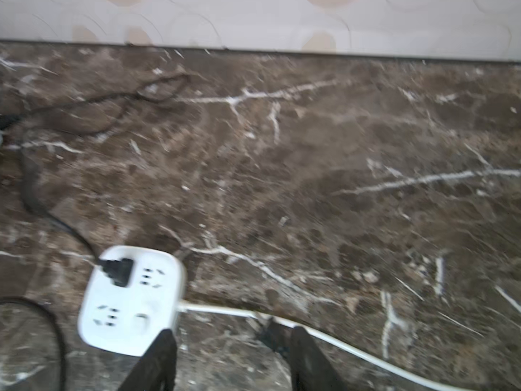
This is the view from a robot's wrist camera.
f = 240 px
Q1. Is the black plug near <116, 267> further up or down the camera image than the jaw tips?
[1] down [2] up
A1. [2] up

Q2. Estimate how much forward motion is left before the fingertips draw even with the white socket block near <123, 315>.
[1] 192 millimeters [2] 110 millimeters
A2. [2] 110 millimeters

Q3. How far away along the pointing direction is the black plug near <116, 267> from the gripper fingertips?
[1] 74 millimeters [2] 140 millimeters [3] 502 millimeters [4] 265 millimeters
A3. [2] 140 millimeters

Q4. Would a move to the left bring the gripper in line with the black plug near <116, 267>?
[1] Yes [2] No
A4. [1] Yes

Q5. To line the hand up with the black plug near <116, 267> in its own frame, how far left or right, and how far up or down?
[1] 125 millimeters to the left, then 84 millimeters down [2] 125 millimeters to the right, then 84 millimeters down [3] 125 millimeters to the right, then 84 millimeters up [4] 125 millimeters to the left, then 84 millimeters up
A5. [1] 125 millimeters to the left, then 84 millimeters down

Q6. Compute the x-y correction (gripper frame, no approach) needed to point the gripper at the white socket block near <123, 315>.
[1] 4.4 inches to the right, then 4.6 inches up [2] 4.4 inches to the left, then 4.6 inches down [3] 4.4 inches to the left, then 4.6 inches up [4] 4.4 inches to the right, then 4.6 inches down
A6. [2] 4.4 inches to the left, then 4.6 inches down

